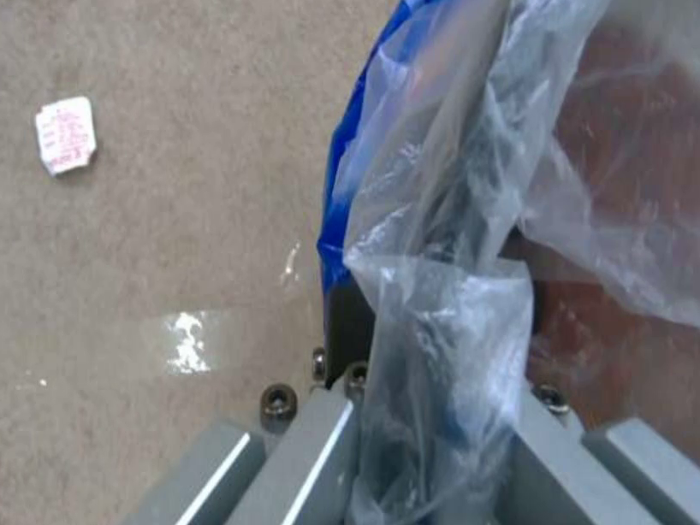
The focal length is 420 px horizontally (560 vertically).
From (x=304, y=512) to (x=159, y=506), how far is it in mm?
24

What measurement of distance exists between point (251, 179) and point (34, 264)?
0.20m

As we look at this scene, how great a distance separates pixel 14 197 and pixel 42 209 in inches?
0.97

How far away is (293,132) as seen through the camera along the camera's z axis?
405 millimetres

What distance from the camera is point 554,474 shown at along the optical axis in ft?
0.23

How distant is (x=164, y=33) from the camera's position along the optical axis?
389 mm

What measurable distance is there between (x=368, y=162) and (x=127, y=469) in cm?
35.9

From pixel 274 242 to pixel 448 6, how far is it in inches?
11.65

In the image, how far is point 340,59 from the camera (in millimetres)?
414

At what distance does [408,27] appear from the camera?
0.14 meters

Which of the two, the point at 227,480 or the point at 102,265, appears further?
the point at 102,265

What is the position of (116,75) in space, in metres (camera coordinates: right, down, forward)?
(-0.215, -0.130, 0.381)

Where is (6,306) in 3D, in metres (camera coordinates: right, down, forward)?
(-0.305, 0.029, 0.361)

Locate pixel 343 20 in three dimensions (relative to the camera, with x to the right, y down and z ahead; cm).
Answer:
(-0.6, -18.1, 41.6)

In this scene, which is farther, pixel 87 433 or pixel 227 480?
pixel 87 433

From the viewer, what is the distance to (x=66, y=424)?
14.41 inches

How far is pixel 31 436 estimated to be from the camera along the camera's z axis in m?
0.36

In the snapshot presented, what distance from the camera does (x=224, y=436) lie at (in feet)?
0.27

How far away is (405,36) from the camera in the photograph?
0.14m
